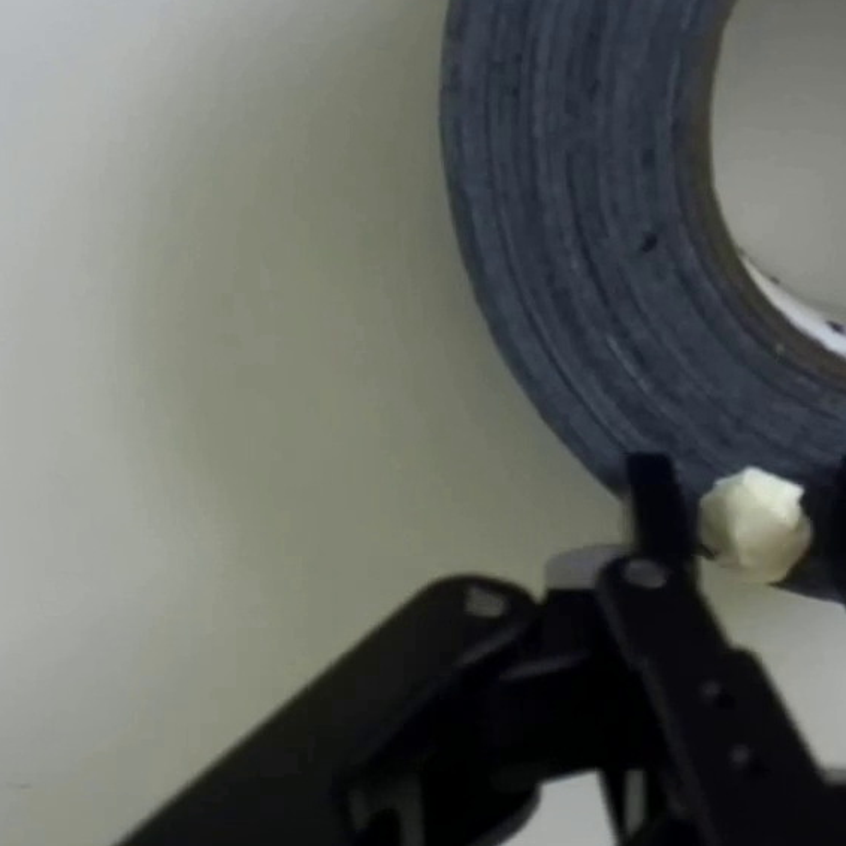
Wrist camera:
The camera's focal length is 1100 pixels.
Input: Tell me the width of the small whitish crumb in the real world. (Unit: cm) Digits only.
Output: 1.8
Input: distance from camera to the small whitish crumb in cm? Digits only.
Output: 16.3
Input: Give the 3D distance separating the small whitish crumb @ (758, 526) and the black masking tape @ (609, 205). (Unit: cm) Digits only.
Output: 5.3
